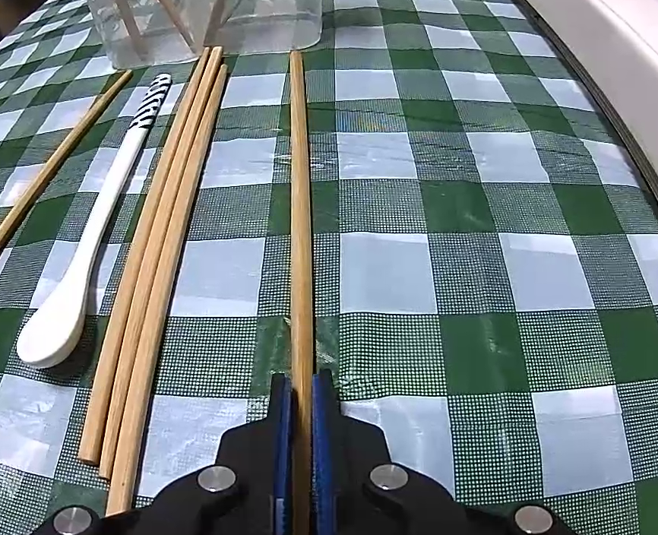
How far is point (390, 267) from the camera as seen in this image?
0.157 m

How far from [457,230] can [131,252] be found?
0.393ft

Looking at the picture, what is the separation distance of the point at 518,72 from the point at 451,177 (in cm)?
10.9

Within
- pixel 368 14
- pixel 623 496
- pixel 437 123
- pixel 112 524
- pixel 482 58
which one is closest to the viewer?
pixel 112 524

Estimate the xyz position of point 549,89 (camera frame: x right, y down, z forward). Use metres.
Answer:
(0.123, -0.098, 0.224)

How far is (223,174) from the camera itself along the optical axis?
0.190m

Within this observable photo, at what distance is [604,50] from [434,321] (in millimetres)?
168

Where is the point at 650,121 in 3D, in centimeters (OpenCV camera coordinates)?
(13.7, -6.2, 15.7)

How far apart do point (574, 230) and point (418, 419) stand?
0.323 ft

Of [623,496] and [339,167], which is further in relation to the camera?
[339,167]

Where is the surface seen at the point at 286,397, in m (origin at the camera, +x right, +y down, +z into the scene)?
(-0.010, 0.032, 0.111)

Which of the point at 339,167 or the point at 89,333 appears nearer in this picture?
the point at 89,333

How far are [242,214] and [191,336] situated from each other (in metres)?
0.053

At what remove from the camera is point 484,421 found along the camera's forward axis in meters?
0.123

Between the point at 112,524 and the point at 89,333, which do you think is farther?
the point at 89,333

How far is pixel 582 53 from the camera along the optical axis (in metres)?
0.209

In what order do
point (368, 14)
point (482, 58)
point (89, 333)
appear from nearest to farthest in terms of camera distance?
1. point (89, 333)
2. point (482, 58)
3. point (368, 14)

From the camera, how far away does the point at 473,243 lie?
162mm

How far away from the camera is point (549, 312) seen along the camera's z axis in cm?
14.3

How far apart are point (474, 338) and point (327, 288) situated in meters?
0.050

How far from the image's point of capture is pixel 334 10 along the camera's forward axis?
29.2 centimetres

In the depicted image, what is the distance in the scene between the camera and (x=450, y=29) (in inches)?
10.66

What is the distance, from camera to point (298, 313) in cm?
14.4
